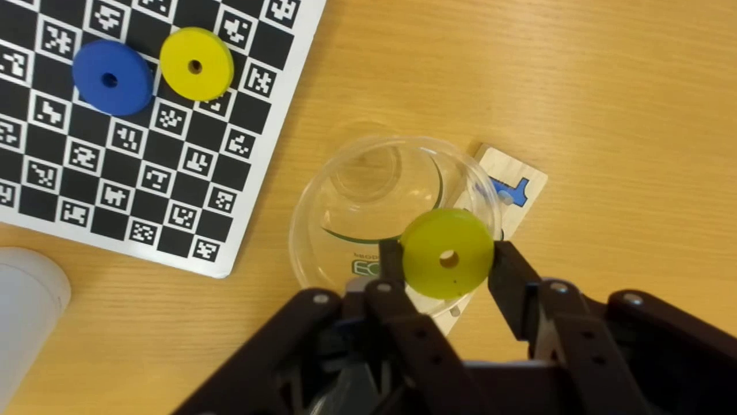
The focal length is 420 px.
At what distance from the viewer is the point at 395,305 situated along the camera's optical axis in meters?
0.116

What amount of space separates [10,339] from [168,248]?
0.090 meters

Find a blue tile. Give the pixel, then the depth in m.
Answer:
(124, 63), 0.220 m

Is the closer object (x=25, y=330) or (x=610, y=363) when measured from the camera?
(x=610, y=363)

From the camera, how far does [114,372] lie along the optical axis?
322 millimetres

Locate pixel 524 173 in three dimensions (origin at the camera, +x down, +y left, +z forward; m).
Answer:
(-0.025, -0.106, 0.291)

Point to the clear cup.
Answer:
(340, 218)

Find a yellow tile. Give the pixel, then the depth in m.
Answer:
(443, 227), 0.161 m

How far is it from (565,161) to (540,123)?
36mm

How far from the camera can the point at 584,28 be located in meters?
0.270

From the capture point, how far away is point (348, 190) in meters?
0.283

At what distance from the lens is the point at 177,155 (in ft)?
0.831

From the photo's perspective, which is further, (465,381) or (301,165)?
(301,165)

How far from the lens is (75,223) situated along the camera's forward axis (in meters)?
0.264

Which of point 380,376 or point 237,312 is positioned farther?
point 237,312

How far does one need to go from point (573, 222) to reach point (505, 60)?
0.139m

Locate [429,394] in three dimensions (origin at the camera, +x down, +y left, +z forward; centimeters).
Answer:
(3.3, -1.1, 7.6)

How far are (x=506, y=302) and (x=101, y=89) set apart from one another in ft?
0.738

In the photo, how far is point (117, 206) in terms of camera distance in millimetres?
263

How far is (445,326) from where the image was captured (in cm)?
34.3
